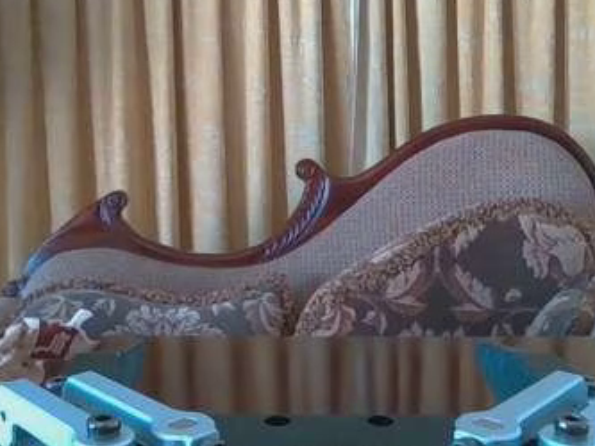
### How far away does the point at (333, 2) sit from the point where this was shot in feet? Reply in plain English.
I'd estimate 7.9 ft.

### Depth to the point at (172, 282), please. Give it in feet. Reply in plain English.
It's 6.3 ft away.

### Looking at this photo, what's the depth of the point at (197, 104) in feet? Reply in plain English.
Somewhere near 8.2 ft.

